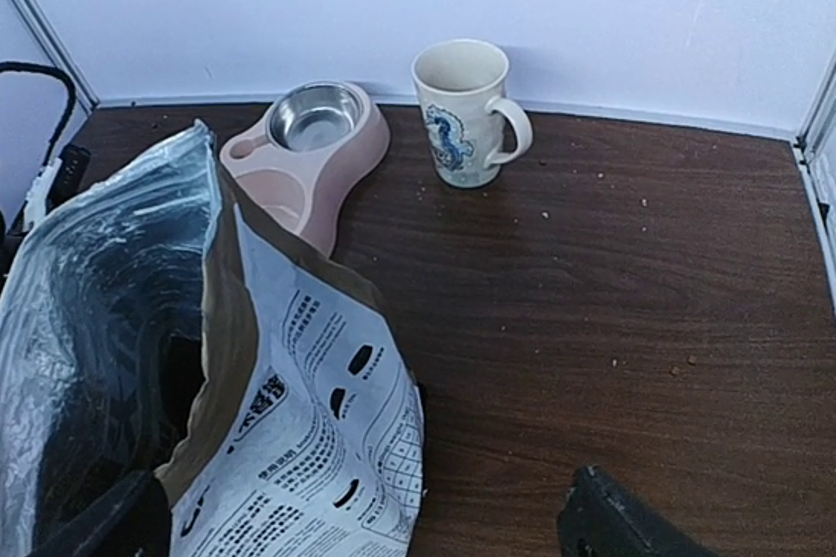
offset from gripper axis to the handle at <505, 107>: right by 5.2 in / up by 0.3 in
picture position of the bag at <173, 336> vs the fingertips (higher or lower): higher
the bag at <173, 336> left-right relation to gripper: left
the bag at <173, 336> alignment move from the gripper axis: left by 4.6 in / down by 3.9 in
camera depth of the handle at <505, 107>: 17.4 in
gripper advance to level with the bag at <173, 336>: 7.5 in
